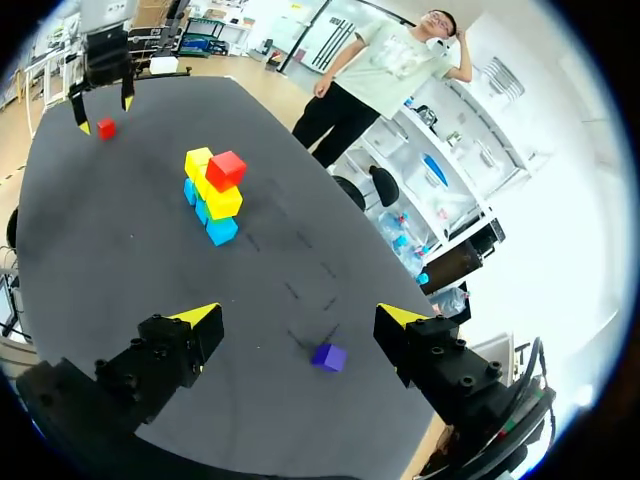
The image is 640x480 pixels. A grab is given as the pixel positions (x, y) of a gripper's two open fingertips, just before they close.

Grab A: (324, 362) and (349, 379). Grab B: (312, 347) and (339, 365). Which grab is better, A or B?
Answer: B

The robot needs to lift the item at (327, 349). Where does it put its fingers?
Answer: [[321, 383], [335, 340]]

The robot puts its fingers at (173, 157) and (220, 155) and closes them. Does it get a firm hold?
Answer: No

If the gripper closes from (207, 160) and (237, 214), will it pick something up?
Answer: Yes

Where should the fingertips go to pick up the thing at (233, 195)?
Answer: [[194, 190], [250, 179]]

